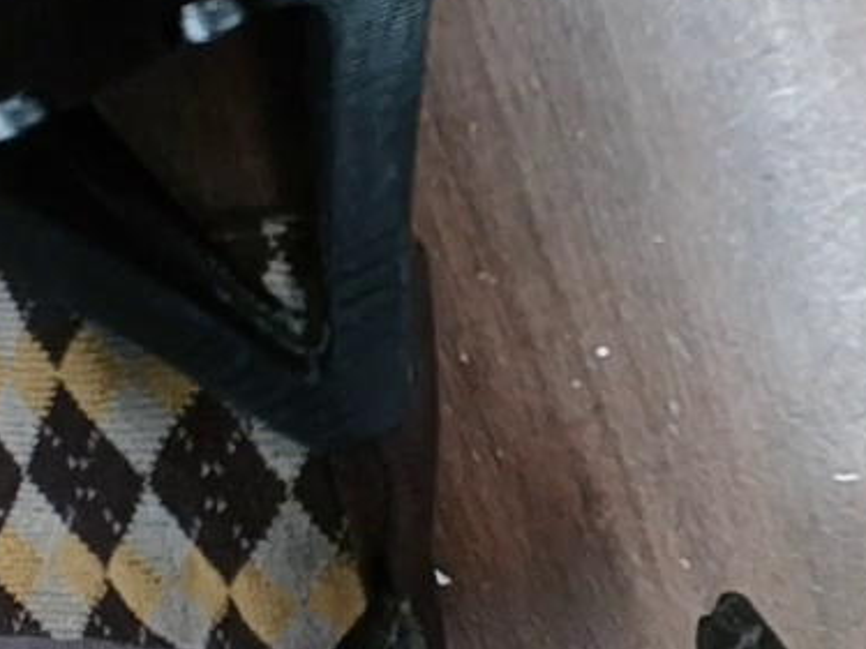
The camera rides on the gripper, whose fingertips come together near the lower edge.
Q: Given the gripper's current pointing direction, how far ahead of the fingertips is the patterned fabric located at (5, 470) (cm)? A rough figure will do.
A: About 2 cm.
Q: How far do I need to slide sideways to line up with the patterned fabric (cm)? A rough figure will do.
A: I'd say 10 cm left.
